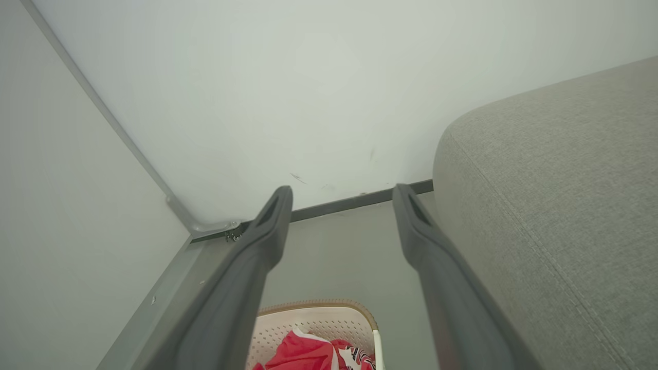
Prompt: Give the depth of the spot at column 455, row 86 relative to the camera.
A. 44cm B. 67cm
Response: B

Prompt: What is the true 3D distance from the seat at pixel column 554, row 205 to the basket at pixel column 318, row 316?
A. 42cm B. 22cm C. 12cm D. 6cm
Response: A

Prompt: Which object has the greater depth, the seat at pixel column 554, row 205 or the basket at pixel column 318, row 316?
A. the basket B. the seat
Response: A

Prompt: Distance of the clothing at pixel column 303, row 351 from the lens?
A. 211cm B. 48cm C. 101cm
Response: B

